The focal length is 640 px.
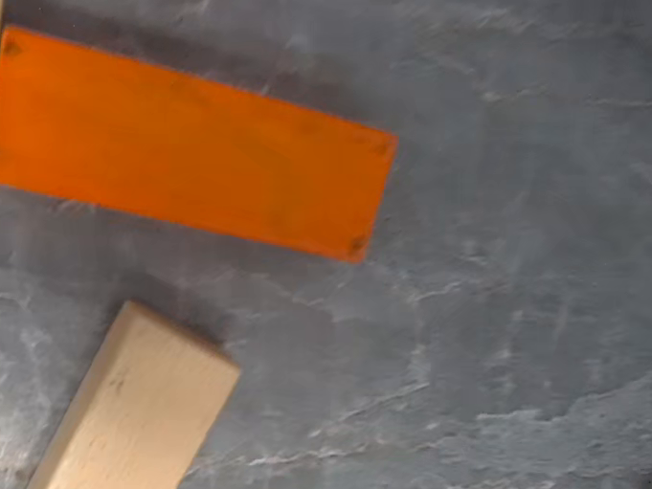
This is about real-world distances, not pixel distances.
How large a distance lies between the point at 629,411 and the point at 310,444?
0.104m

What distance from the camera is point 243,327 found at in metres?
0.166

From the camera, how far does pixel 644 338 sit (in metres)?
0.227

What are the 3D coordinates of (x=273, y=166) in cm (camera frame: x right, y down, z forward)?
(-1.3, -1.6, 14.6)

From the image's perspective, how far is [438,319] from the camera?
19.3cm

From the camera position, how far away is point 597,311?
0.217m

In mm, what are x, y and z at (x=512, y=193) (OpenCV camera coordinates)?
(45, -12, 195)

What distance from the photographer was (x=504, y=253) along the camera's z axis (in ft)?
0.648

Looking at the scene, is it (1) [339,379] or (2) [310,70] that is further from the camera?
(1) [339,379]

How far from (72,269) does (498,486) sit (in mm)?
144

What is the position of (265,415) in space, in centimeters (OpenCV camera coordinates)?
(-1.7, 4.3, 17.4)

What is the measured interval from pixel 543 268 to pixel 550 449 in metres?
0.054

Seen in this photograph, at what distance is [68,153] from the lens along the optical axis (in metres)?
0.123

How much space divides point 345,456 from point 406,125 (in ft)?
0.279

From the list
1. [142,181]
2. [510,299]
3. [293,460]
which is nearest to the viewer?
[142,181]

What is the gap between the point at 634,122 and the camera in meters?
0.208

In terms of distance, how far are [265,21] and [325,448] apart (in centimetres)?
10.6

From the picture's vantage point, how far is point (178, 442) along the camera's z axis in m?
0.148

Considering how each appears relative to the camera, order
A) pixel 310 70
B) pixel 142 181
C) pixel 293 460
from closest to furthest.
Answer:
pixel 142 181 → pixel 310 70 → pixel 293 460

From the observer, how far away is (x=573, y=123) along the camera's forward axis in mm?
199

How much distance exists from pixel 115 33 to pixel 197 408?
3.24 inches

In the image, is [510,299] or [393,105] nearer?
[393,105]

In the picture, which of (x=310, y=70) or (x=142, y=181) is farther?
(x=310, y=70)
